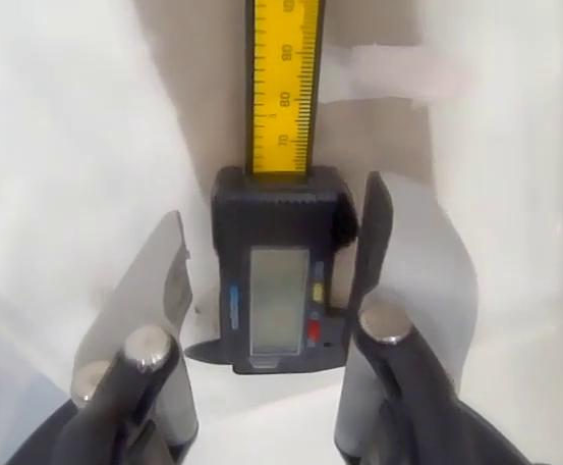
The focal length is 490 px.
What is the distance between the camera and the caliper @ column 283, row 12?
0.094 meters

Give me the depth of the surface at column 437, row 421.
0.073 meters

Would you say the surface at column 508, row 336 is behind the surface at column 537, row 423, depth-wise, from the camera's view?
no

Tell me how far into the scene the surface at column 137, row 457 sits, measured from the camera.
0.075 meters

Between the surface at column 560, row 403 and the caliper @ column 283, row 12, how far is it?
0.197 meters

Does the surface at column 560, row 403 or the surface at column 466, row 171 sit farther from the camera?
the surface at column 560, row 403

